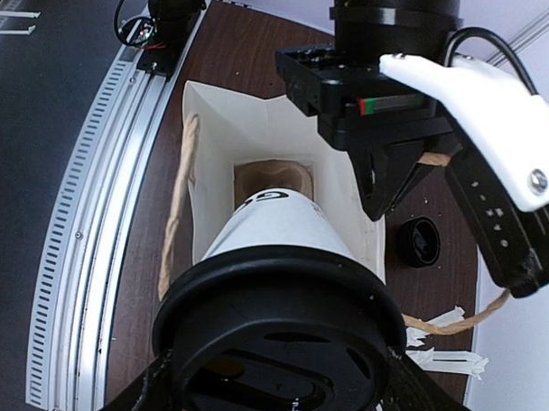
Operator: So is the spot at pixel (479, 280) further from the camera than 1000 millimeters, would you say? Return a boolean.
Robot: false
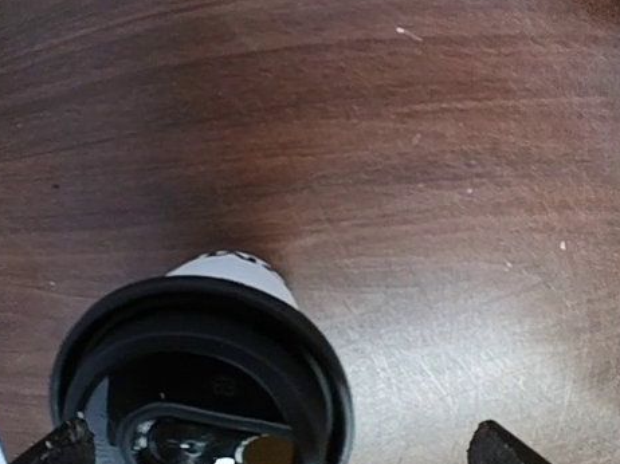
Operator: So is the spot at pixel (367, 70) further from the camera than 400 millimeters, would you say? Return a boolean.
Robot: false
